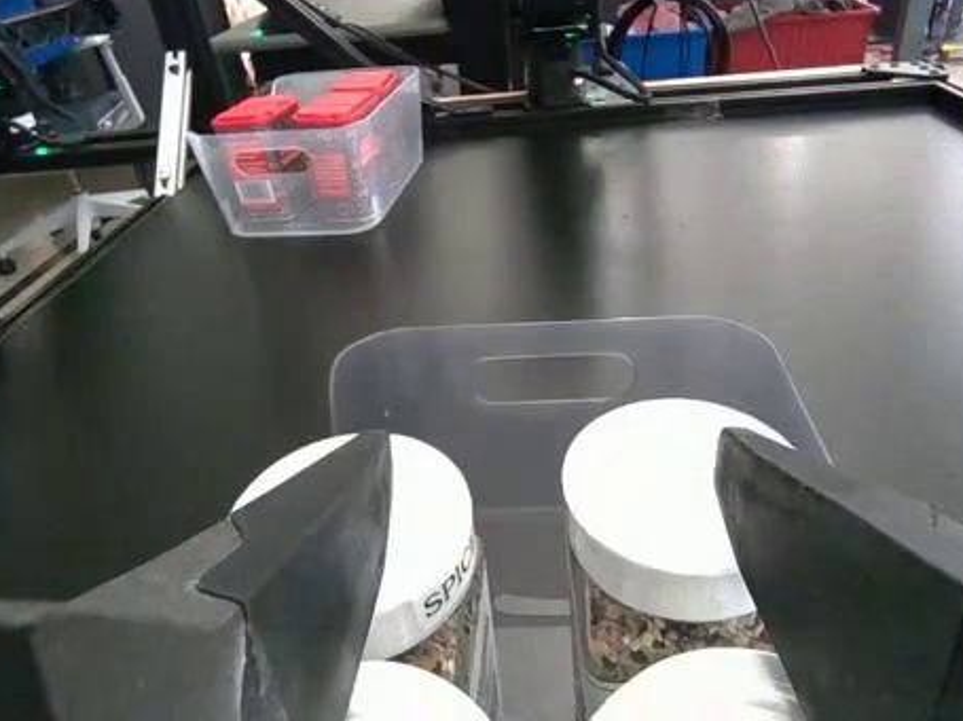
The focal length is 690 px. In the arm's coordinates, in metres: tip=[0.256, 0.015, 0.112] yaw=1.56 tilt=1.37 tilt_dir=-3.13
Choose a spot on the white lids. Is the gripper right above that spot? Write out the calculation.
White lids: pixel (659, 504)
Going straight down, the gripper lands at: (568, 523)
Error right in the image ~ 0.016 m
Error up in the image ~ 0.002 m
Image right, in the arm's axes = (cos(yaw), sin(yaw)) = (cos(1.56), sin(1.56)) = (0.011, 1.000)
Image up, in the arm's axes = (-sin(yaw), cos(yaw)) = (-1.000, 0.011)
Move = error right * image right + error up * image up = 0.016 * (0.011, 1.000) + 0.002 * (-1.000, 0.011) = (-0.002, 0.016) m
Target = tip + move = (0.256, 0.015) + (-0.002, 0.016) = (0.254, 0.031) m
Distance to move = sqrt((-0.002)**2 + 0.016**2) = 0.016 m
Lined up (within 0.02 m)? 0.016 < 0.02, so yes
